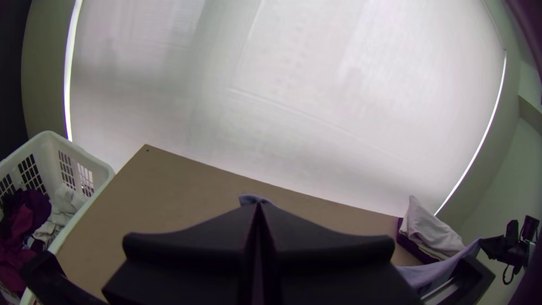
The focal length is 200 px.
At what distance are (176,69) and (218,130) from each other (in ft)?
0.66

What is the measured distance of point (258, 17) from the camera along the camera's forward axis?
1.218 ft

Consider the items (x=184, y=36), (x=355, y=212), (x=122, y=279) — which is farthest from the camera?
(x=355, y=212)

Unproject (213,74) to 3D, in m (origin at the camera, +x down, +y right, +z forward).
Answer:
(-0.201, -0.108, 0.444)

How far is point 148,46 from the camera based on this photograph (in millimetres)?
392

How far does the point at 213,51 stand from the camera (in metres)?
0.41

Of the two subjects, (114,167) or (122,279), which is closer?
(122,279)

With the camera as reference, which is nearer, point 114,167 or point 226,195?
point 226,195

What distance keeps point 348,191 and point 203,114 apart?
0.54m

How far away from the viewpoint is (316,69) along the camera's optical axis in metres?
0.44

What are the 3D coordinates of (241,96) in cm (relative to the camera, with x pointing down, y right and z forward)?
(-15.1, -4.0, 47.5)

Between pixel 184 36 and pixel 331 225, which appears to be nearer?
pixel 184 36

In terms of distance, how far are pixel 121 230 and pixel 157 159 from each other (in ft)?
0.76

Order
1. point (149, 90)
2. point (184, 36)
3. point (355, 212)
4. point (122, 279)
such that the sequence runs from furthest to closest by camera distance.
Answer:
point (355, 212) → point (149, 90) → point (184, 36) → point (122, 279)

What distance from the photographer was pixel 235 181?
508 mm

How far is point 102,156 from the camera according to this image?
1.831 ft

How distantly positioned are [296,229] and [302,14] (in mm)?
480

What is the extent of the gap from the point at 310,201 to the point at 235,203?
23.2 cm

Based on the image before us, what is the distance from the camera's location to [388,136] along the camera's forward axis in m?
0.53

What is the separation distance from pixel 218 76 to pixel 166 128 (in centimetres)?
21.2

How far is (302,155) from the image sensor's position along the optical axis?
0.56m

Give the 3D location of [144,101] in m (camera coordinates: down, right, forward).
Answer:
(-0.155, -0.318, 0.469)

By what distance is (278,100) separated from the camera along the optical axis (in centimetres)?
48.0
